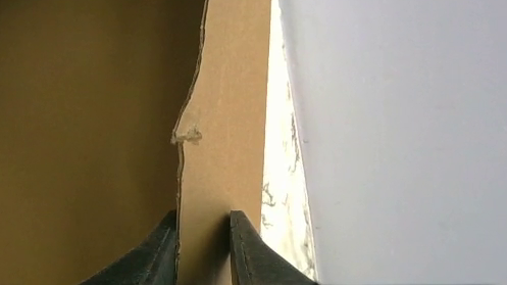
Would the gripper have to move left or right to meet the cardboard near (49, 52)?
left
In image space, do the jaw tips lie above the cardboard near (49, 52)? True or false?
false
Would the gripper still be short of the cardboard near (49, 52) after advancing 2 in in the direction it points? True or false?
true
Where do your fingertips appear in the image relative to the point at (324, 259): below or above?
above
